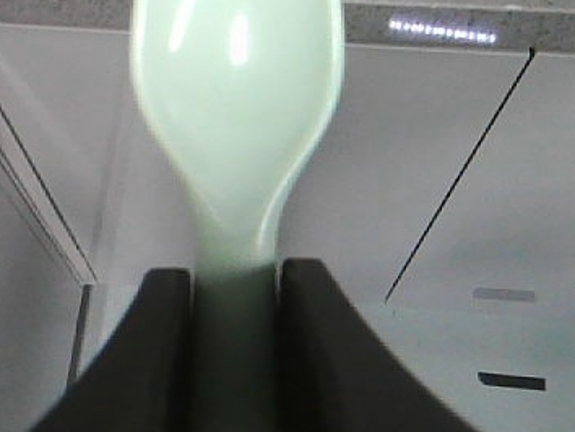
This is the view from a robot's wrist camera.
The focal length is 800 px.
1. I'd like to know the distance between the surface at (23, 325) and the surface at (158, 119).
74.9 cm
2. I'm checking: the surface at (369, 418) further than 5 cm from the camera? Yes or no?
Yes
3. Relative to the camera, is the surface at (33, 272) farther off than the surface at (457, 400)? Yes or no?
No
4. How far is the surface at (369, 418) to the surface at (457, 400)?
117.6 cm
